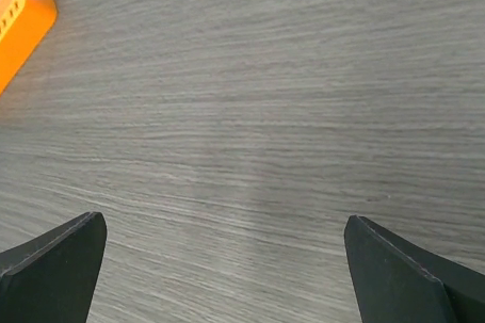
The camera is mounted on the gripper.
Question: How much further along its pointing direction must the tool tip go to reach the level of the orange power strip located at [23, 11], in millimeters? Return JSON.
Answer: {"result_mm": 262}

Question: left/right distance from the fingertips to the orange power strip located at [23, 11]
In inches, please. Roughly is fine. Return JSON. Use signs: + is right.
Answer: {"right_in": -7}

